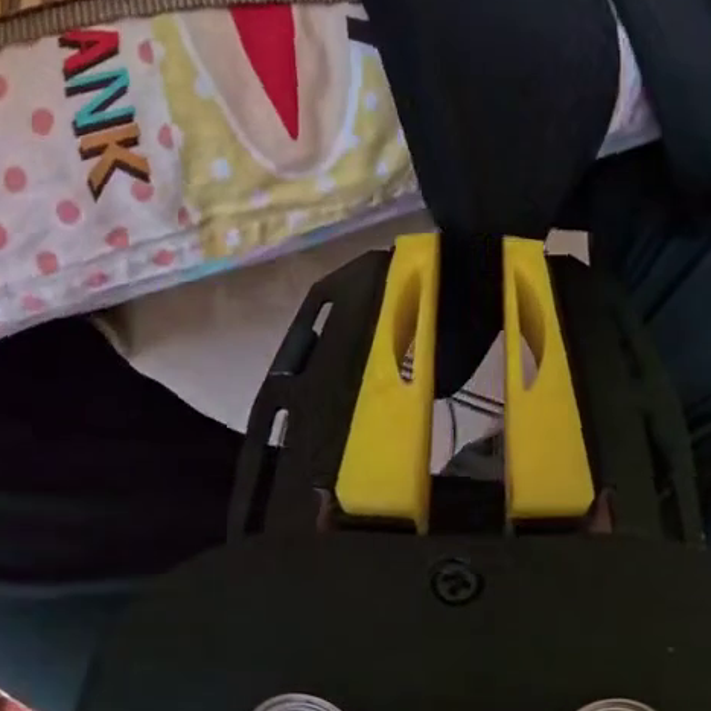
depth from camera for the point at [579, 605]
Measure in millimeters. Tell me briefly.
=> That's 47mm.
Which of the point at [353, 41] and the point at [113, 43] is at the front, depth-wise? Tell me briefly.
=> The point at [113, 43] is closest.
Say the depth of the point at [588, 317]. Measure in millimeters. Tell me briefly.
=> It's roughly 85mm from the lens.
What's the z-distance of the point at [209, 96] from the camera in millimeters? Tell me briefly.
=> I'd estimate 120mm.
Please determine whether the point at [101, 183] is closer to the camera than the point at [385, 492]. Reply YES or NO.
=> NO.
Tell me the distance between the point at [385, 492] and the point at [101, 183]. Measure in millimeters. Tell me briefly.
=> About 119mm.
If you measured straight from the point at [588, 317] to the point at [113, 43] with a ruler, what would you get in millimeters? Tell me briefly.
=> Estimated: 153mm.
